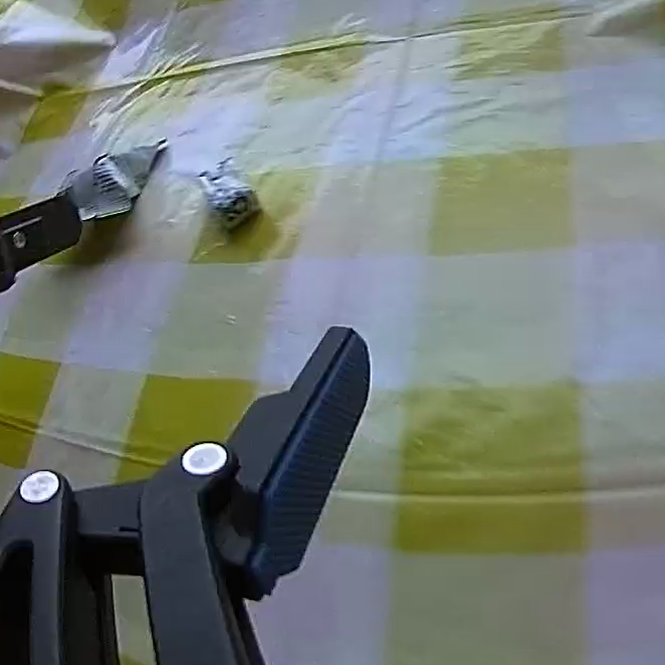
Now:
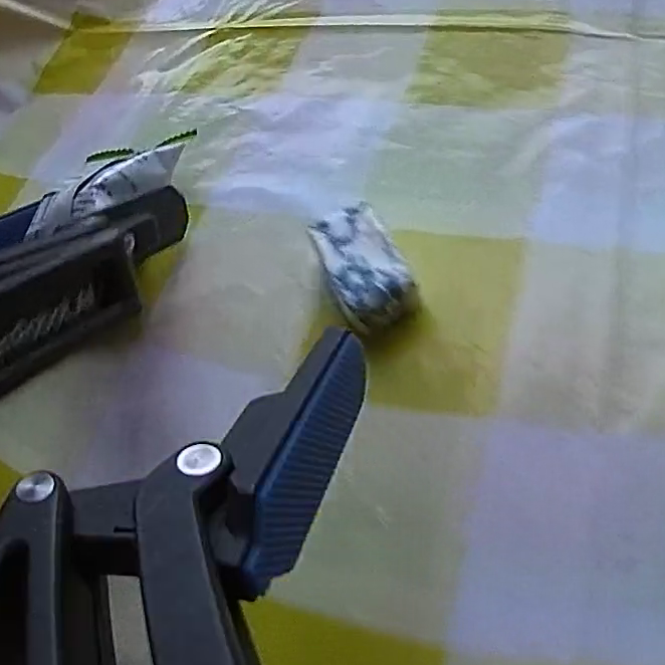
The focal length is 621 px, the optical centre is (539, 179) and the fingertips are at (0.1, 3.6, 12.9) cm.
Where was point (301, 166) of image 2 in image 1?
[202, 152]
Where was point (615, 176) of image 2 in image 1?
[379, 125]
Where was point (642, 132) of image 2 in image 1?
[403, 95]
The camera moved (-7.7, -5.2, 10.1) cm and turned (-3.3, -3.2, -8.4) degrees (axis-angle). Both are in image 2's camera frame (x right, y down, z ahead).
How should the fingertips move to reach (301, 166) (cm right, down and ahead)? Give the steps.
Match in image 1: (202, 152)
Lens distortion: too large to triangulate
Depth ≈ 20.2 cm
Right of the camera ≈ -8.2 cm
Down from the camera ≈ -0.5 cm
From the fingertips = (right, down, depth) - fingertips = (-8.2, -0.5, 20.2) - (0.1, 3.6, 12.9) = (-8.3, -4.1, 7.3) cm
Would closing now pinch that exact spot? no
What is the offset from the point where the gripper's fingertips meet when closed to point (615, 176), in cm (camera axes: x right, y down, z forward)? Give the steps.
Match in image 1: (379, 125)
Lens distortion: small
With the camera's turn undone = (379, 125) rotated by (3.3, 3.2, 8.4) degrees = (426, 70)
Parallax in x = 426 - 615 = -189 px
Pixels from centre = 426 - 539 = -113 px
Depth = (focal length · move right - pixels from centre · move ahead) / parallax = (621 · (-7.7) - (-113) · 10.1) / (-189) = (-4781.7 - (-1141.3)) / (-189) = -3640.4 / (-189) = 19.3 cm
Right of the camera = (x - centre x) · depth / focal length = (615 - 539) · 19.3 / 621 = 2.4 cm
Down from the camera = (y - centre y) · depth / focal length = (176 - 179) · 19.3 / 621 = -0.1 cm
From the fingertips = (right, down, depth) - fingertips = (2.4, -0.1, 19.3) - (0.1, 3.6, 12.9) = (2.3, -3.7, 6.4) cm
Would closing now pinch that exact spot? no
